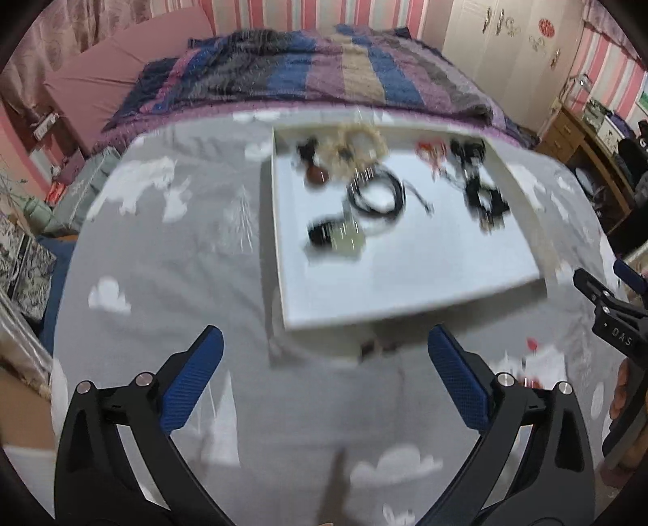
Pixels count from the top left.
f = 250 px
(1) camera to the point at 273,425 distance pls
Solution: It's about 0.161 m away.
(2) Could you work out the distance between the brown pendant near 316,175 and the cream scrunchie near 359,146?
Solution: roughly 0.066 m
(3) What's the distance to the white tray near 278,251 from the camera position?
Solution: Close to 0.196 m.
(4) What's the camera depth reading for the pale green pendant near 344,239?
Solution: It's 0.230 m away.
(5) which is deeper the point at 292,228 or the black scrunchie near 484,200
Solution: The black scrunchie near 484,200, it's more distant.
